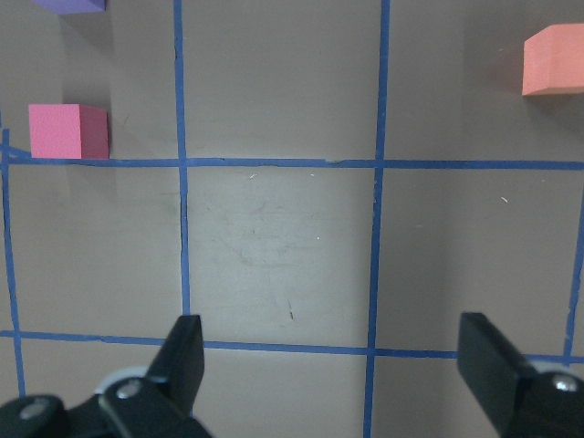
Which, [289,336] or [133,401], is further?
[289,336]

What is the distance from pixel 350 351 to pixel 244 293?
156 mm

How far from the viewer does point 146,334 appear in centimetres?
56.8

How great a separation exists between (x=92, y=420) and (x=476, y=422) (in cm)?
57.4

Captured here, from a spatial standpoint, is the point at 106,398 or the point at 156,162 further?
the point at 156,162

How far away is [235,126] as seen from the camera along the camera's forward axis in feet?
1.69

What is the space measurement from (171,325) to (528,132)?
501 mm

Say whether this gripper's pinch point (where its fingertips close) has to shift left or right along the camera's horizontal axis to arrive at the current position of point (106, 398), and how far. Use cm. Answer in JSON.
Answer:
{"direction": "left", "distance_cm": 5.5}

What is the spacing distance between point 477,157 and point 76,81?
49.3 cm

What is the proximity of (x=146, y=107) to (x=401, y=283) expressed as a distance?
0.38 meters

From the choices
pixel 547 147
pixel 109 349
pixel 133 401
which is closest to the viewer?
pixel 133 401

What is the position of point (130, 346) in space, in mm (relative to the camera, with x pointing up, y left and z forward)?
(-173, 226, 572)

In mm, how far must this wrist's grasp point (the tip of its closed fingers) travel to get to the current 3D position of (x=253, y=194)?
380

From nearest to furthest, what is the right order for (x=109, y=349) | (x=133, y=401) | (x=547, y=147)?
(x=133, y=401) < (x=547, y=147) < (x=109, y=349)

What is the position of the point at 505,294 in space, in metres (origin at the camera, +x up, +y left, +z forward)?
(-0.094, -0.251, 0.520)

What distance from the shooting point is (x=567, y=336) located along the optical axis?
522 mm

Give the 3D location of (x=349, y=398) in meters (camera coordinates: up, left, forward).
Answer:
(-0.237, -0.065, 0.558)

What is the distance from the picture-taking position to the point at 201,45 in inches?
19.84

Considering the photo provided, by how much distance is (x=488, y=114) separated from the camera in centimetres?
49.0

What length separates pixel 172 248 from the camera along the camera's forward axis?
0.55 m

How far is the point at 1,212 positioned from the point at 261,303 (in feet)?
1.19

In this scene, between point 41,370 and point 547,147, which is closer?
point 547,147

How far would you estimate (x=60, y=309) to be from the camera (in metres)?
0.57

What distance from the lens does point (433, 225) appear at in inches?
20.27

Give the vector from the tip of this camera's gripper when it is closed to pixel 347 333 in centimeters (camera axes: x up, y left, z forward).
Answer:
(-11.0, -4.9, 38.6)

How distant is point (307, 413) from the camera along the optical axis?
0.57 meters

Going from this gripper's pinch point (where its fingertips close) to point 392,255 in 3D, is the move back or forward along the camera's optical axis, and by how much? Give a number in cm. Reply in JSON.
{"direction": "forward", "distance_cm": 36.5}
